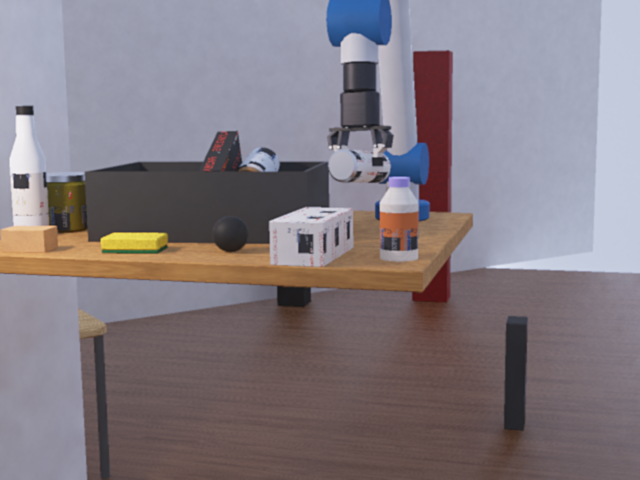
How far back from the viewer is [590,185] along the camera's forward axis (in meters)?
6.384

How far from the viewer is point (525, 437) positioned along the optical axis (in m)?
2.915

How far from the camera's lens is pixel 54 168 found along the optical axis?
204.8 centimetres

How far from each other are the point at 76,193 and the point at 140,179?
0.196 m

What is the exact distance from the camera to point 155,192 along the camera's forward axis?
4.915 ft

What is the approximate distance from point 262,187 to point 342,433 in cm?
167.5

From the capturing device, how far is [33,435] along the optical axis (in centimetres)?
199.8

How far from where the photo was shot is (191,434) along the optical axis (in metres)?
2.975

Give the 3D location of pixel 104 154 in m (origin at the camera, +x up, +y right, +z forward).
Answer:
(0.421, -1.061, 4.412)

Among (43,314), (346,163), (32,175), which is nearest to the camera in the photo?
(346,163)

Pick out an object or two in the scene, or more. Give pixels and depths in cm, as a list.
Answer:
- can (357, 167): 143.0 cm

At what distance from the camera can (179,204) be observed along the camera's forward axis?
4.905ft

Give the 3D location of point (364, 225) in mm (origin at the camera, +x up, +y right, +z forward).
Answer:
(27, 84, 1695)

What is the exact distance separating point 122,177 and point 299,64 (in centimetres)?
356.7

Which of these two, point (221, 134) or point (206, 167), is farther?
point (221, 134)

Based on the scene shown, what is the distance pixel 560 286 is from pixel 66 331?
3751 millimetres

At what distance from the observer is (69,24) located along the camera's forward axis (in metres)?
4.243

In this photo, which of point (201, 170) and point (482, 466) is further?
point (482, 466)
